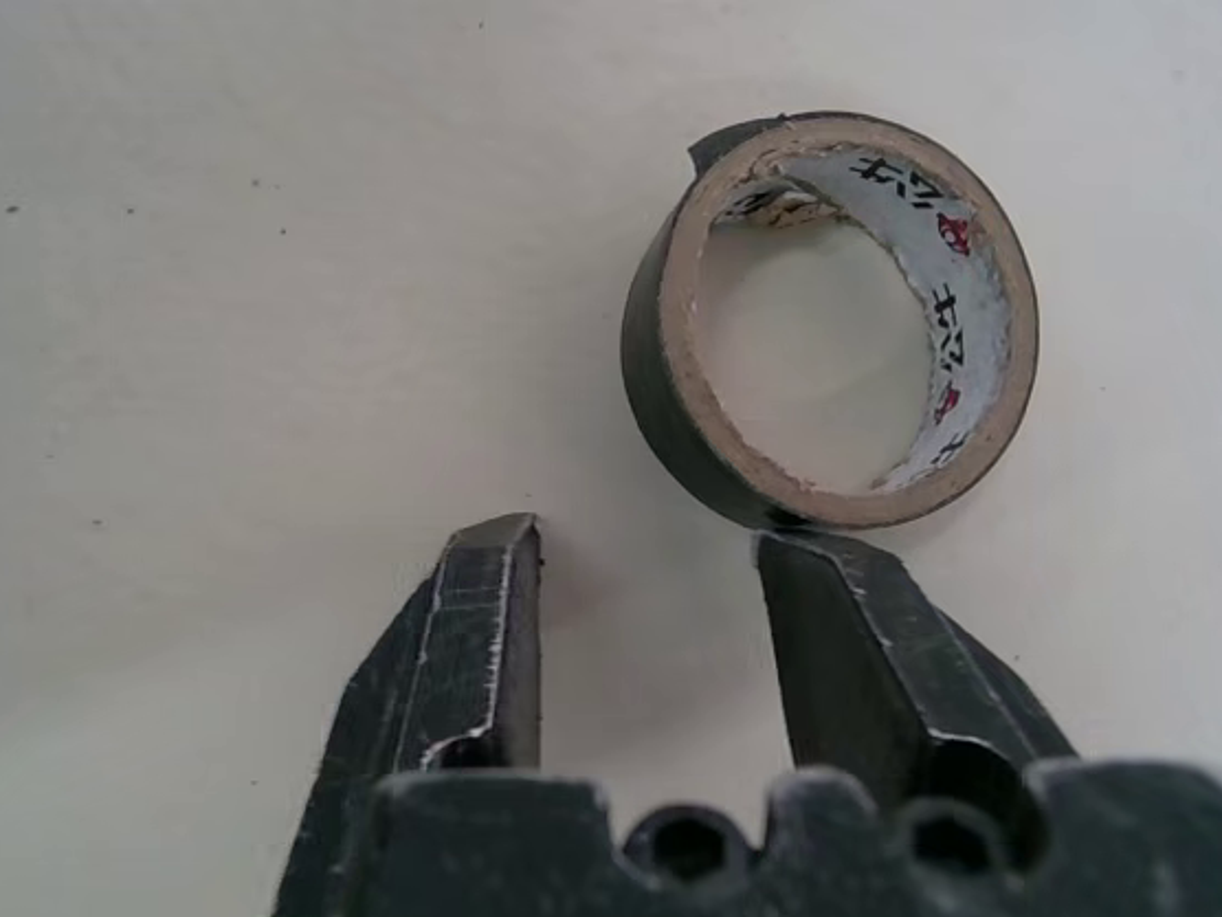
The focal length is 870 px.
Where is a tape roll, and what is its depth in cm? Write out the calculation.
Location: (858, 170)
Edges: (625, 319), (1036, 319)
Size in pixels = 1036 - 625 = 411 px
Real size: about 5.4 cm
Distance = focal length * real size / size in pixels = 870 * 5.4 / 411 = 11.4 cm
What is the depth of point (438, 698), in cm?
6.8
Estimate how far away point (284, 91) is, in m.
0.109
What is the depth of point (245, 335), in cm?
10.6
